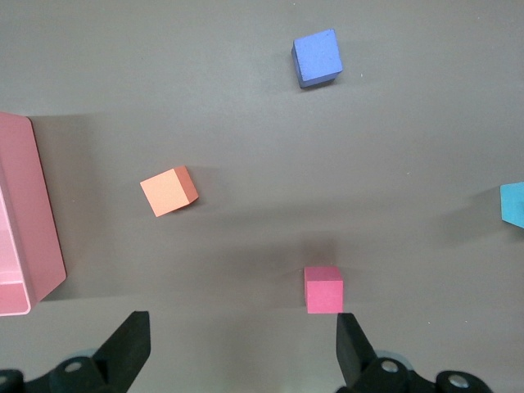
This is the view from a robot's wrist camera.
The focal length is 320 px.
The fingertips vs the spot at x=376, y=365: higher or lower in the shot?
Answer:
higher
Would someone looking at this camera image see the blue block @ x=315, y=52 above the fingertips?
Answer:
yes
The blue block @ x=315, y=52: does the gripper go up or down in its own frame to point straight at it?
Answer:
up
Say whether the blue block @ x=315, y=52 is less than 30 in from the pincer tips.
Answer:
yes
